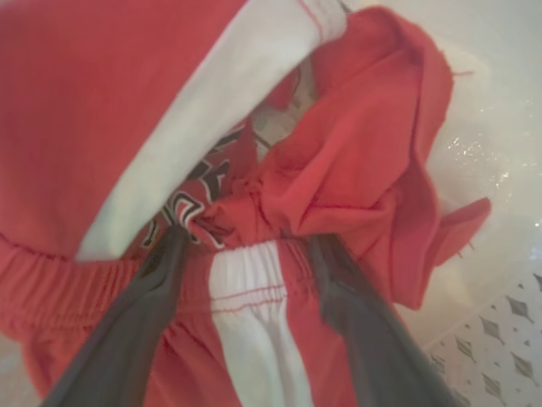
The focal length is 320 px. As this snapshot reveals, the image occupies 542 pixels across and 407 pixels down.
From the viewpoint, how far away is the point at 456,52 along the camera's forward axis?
0.101 m

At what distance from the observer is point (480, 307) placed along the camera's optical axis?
0.132 m

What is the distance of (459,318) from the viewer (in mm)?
135

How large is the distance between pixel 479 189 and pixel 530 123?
27 millimetres

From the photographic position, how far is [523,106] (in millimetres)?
105

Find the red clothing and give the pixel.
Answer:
[60,134]

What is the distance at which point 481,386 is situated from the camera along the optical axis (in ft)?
0.391

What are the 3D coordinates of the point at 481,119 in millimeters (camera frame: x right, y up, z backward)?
(71, 28, -108)

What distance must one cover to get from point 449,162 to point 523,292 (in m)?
0.060

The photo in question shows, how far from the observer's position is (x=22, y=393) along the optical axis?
0.430ft

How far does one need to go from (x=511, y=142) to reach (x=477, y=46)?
0.035 meters

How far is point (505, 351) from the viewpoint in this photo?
0.119 meters

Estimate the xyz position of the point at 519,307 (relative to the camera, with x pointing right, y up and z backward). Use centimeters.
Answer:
(9.5, -4.0, -12.2)

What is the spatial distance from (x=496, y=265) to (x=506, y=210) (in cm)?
2.3

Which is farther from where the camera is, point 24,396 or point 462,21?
point 24,396

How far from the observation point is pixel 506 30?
97 mm

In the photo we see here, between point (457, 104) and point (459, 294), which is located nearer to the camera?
point (457, 104)
